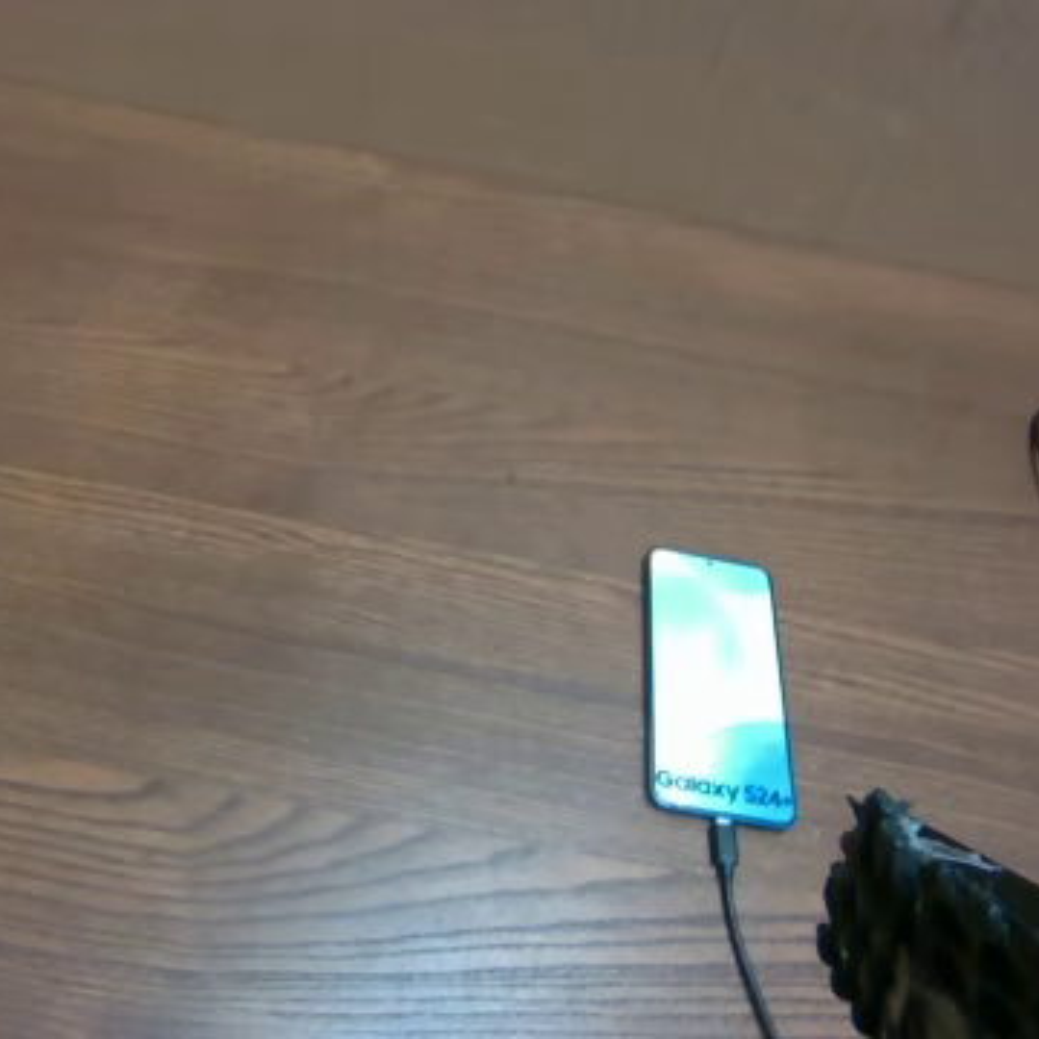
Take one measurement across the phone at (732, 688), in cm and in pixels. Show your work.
Physical size ≈ 7.5 cm
Endpoints: (650, 688), (783, 688)
Size in the image = 783 − 650 = 133 px
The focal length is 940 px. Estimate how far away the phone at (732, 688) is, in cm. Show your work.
Depth = focal length × physical size ÷ size in the image = 940 × 7.5 ÷ 133 = 53.0 cm
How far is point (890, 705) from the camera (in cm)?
52.1
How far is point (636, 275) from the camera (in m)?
0.716
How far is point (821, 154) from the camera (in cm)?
71.5
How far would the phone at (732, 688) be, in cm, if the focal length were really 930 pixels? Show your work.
Depth = focal length × physical size ÷ size in the image = 930 × 7.5 ÷ 133 = 52.4 cm
